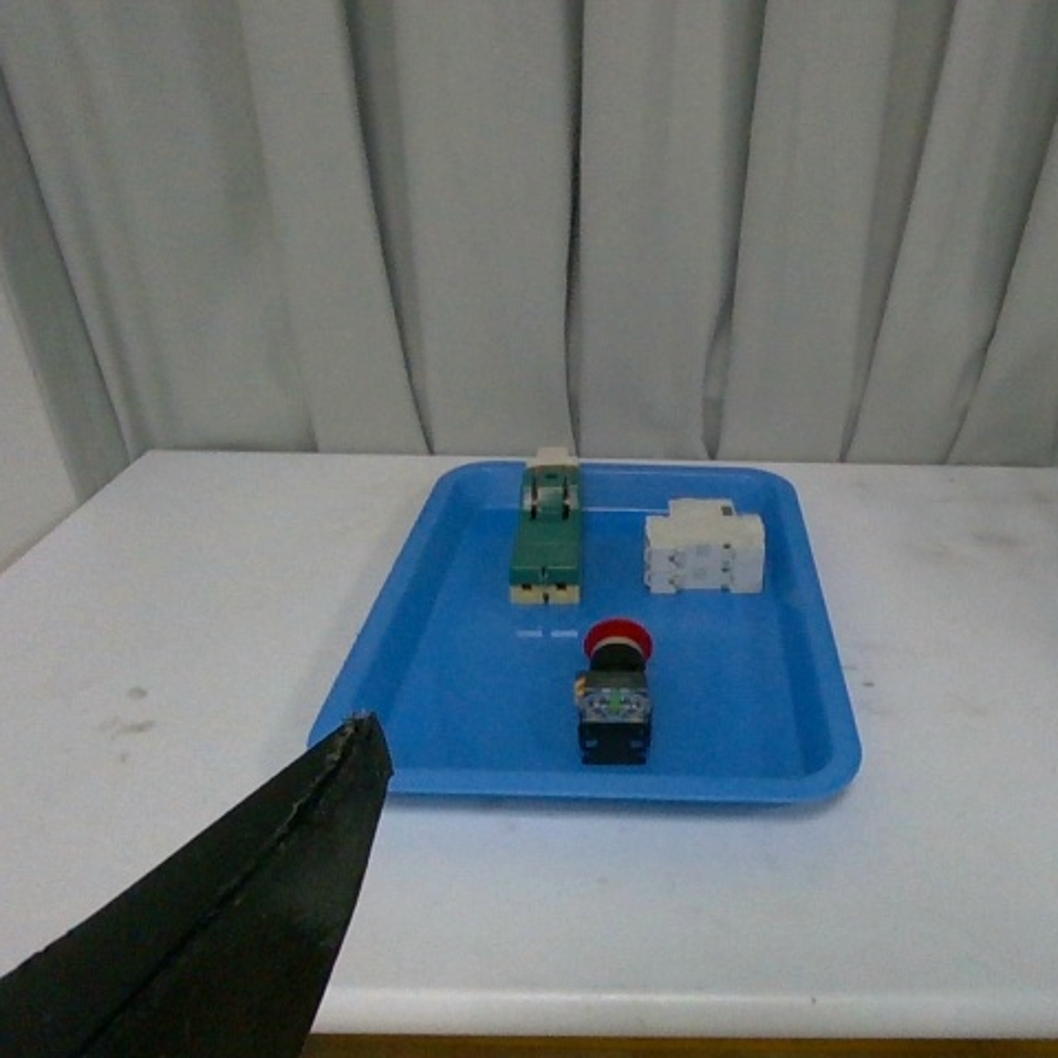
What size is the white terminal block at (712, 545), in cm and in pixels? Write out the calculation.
Actual span: about 7.5 cm
Edges: (646, 545), (763, 545)
Span in the image = 763 - 646 = 117 px
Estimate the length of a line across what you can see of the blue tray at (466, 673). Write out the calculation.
Actual span: about 26.3 cm
Edges: (368, 625), (832, 638)
Span in the image = sqrt((832 - 368)^2 + (638 - 625)^2) = 464 px
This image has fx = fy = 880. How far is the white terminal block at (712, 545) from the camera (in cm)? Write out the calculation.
Depth = focal length * actual span / span in the image = 880 * 7.5 / 117 = 56.4 cm
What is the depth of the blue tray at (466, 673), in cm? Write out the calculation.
Depth = focal length * actual span / span in the image = 880 * 26.3 / 464 = 49.9 cm
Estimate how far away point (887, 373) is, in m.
0.696
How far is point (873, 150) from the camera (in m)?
0.606
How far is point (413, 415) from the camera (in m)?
0.721
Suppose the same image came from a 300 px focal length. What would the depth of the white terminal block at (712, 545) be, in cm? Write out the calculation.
Depth = focal length * actual span / span in the image = 300 * 7.5 / 117 = 19.2 cm
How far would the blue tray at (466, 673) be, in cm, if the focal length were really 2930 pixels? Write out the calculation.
Depth = focal length * actual span / span in the image = 2930 * 26.3 / 464 = 166.1 cm
